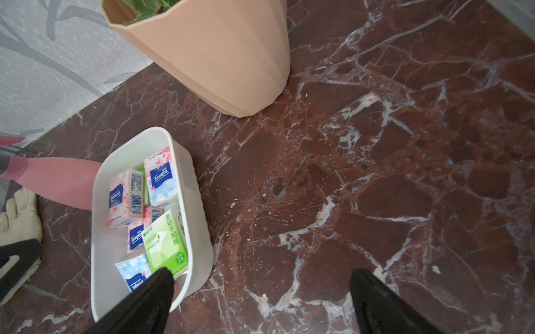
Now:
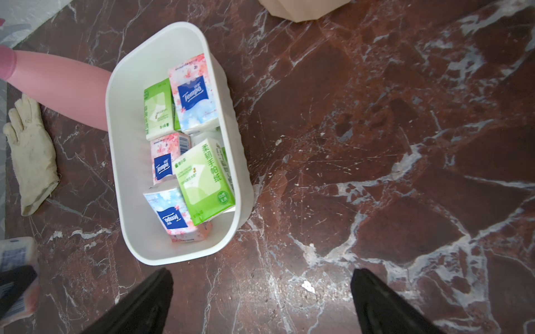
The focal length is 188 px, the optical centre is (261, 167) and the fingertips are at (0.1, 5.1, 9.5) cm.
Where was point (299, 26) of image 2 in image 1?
[243, 119]
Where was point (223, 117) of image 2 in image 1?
[180, 191]
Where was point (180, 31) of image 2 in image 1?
[153, 133]
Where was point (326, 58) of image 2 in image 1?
[262, 139]
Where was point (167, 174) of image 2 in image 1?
[139, 243]
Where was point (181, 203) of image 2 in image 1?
[146, 268]
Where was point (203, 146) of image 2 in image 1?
[166, 216]
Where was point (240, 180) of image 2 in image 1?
[195, 240]
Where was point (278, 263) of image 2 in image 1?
[237, 319]
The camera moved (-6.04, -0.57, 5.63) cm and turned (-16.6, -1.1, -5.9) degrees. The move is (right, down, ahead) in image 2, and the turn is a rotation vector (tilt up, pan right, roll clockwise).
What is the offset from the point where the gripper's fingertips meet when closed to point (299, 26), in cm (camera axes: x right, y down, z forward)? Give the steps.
Match in image 1: (243, 119)
Lens distortion: small
Corrected for the turn = (243, 119) rotated by (16.6, 1.1, 5.9) degrees = (253, 53)
Disparity in x = 253 − 299 = -46 px
Pixels from centre = 253 − 261 = -8 px
Depth = (focal length × move right − pixels from centre × move ahead) ÷ disparity = (188 × (-6.04) − (-8) × 5.63) ÷ (-46) = (-1135.52 − (-45.04)) ÷ (-46) = -1090.48 ÷ (-46) = 23.7 cm
Right of the camera ≈ 5.0 cm
Down from the camera ≈ -16.7 cm
Offset = (right, down, depth) − fingertips = (5.0, -16.7, 23.7) − (0.1, 5.1, 9.5) = (4.9, -21.8, 14.2) cm
Between the fingers? no
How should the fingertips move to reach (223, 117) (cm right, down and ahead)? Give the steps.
Match in image 1: (180, 191)
Lens distortion: small
Corrected for the turn = (180, 191) rotated by (16.6, 1.1, 5.9) degrees = (184, 128)
Disparity in x = 184 − 223 = -39 px
Pixels from centre = 184 − 261 = -77 px
Depth = (focal length × move right − pixels from centre × move ahead) ÷ disparity = (188 × (-6.04) − (-77) × 5.63) ÷ (-39) = (-1135.52 − (-433.51)) ÷ (-39) = -702.01 ÷ (-39) = 18.0 cm
Right of the camera ≈ -3.7 cm
Down from the camera ≈ -4.6 cm
Offset = (right, down, depth) − fingertips = (-3.7, -4.6, 18.0) − (0.1, 5.1, 9.5) = (-3.8, -9.7, 8.5) cm
Between the fingers? no
